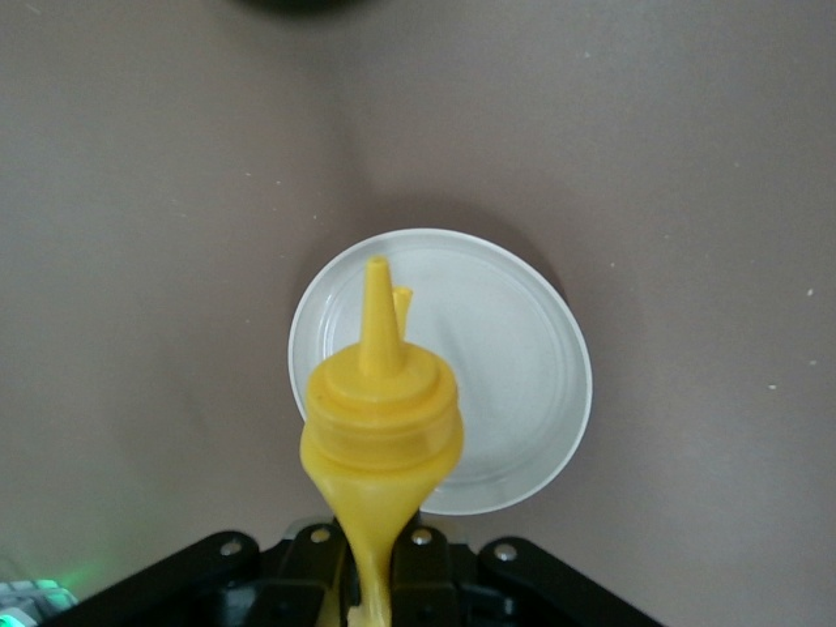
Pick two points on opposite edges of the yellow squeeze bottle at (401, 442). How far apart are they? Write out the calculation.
Physical size: about 4.1 cm
Edge pixels: (301, 442), (463, 442)
Size in the image = 463 - 301 = 162 px
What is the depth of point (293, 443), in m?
0.403
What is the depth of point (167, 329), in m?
0.409
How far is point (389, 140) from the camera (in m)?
0.316
